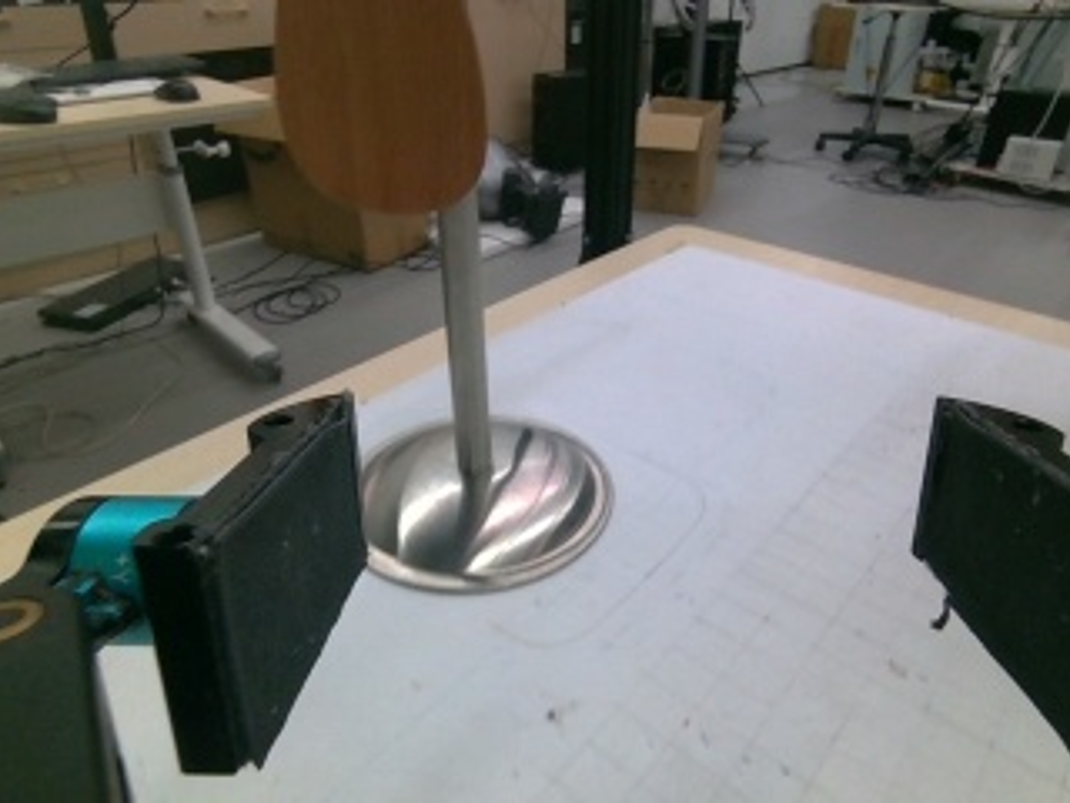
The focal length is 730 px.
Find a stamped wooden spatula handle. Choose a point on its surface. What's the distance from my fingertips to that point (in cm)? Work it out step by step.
Where the fingertips would meet: at (630, 449), depth ≈ 11.4 cm
Stamped wooden spatula handle: at (372, 58), depth ≈ 22.5 cm
Forward = object depth - fingertip depth = 22.5 - 11.4 = 11.1 cm
Right of the fingertips ≈ -7.1 cm
Down from the fingertips ≈ -11.4 cm
Total distance = sqrt(forward^2 + right^2 + down^2) = sqrt(11.1^2 + (-7.1)^2 + (-11.4)^2) = 17.4 cm
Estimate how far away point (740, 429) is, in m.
0.456
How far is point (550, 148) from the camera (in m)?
3.354
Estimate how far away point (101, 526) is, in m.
0.074
